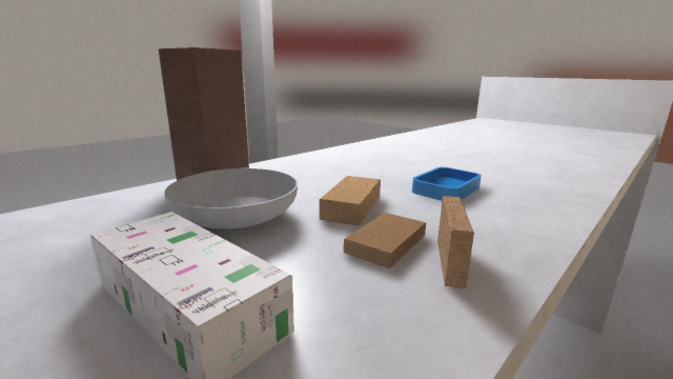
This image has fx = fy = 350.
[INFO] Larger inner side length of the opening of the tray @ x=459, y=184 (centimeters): 9.0
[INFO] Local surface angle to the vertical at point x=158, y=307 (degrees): 0
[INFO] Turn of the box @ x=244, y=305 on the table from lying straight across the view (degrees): 40
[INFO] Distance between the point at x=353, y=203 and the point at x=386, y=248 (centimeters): 8.8
